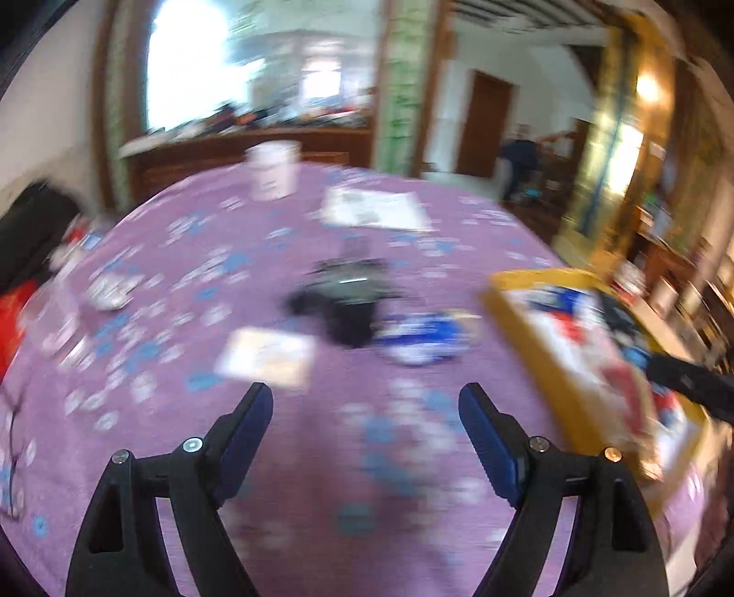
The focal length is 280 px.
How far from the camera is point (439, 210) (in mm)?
568

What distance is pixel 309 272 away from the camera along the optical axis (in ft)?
1.08

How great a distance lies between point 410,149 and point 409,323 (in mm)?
1311

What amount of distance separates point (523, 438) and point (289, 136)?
1.26m

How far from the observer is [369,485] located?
15.7cm

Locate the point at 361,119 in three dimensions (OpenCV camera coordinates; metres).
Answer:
(-0.021, -0.838, 1.045)

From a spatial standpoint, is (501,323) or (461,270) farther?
(461,270)

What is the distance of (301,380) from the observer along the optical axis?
0.20 metres

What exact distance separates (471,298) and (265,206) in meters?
0.40

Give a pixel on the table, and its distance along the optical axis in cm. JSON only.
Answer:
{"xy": [321, 482], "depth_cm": 15.4}

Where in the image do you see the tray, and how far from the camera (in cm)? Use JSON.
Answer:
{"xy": [519, 317], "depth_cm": 25.6}

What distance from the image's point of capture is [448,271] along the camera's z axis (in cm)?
37.2

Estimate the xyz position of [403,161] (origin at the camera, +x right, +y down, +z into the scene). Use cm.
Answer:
(19.1, -76.1, 130.8)

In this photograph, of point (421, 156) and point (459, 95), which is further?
point (459, 95)

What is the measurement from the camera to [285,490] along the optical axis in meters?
0.15

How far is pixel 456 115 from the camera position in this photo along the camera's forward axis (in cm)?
377.2

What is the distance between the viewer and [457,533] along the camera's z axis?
132 mm

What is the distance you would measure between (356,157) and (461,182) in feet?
11.49

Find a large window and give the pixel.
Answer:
(193,69)
